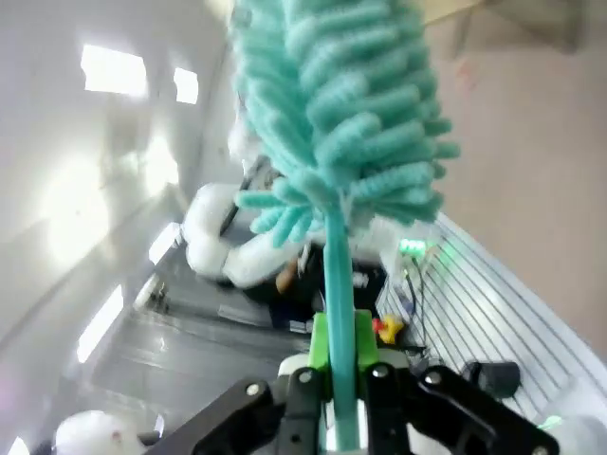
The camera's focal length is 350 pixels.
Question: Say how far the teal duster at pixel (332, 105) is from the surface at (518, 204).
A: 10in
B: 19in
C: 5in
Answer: B

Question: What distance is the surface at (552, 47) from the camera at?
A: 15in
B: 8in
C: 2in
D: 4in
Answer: A

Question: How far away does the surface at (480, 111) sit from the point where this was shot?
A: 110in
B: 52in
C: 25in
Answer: C

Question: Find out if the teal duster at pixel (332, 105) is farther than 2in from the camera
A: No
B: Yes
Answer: B

